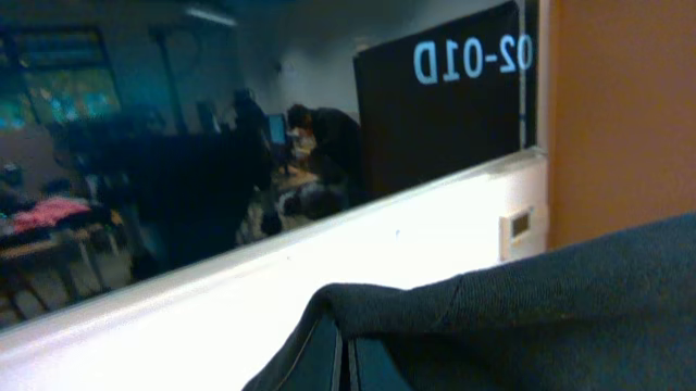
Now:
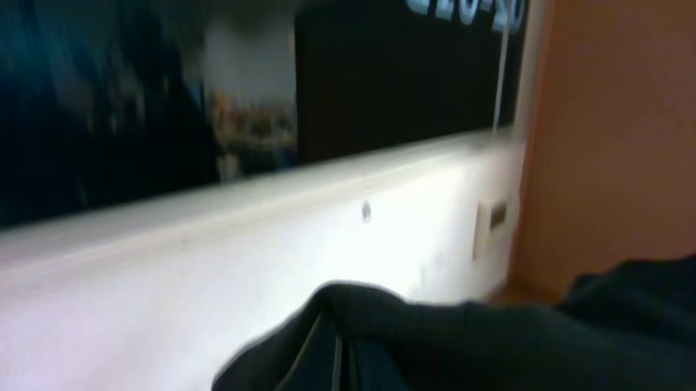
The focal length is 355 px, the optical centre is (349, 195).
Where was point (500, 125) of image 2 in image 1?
[527, 146]
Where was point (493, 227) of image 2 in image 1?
[516, 234]
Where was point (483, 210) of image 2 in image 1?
[504, 222]
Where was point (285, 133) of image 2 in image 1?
[341, 186]
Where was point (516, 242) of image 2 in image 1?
[548, 244]
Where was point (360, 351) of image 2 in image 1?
on the gripper
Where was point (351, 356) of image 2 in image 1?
on the gripper
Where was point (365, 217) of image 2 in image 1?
[397, 235]
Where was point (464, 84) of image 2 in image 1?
[481, 123]
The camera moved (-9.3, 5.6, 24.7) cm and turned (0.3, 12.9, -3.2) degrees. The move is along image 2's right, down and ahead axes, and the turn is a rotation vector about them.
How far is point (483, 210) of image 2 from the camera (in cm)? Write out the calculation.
Same point in image 1: (504, 222)
Lens distortion: small
Without the rotation = (504, 222) rotated by (-0.3, -12.9, 3.2) degrees = (414, 228)
Shift in x = 414 - 483 = -69 px
Pixels from centre = 414 - 349 = 65 px
Depth = (focal length · move right - pixels from centre · move ahead) / shift = (355 · (-9.3) - 65 · 24.7) / (-69) = (-3301.5 - 1605.5) / (-69) = -4907 / (-69) = 71.1 cm
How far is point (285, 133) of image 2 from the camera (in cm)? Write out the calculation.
Same point in image 1: (341, 186)
Lens distortion: small
Without the rotation = (341, 186) rotated by (-0.3, -12.9, 3.2) degrees = (260, 185)
Shift in y = 185 - 133 = 52 px
Pixels from centre = 185 - 195 = -10 px
Depth = (focal length · move down - pixels from centre · move ahead) / shift = (355 · 5.6 - (-10) · 24.7) / 52 = (1988 - (-247)) / 52 = 2235 / 52 = 43.0 cm
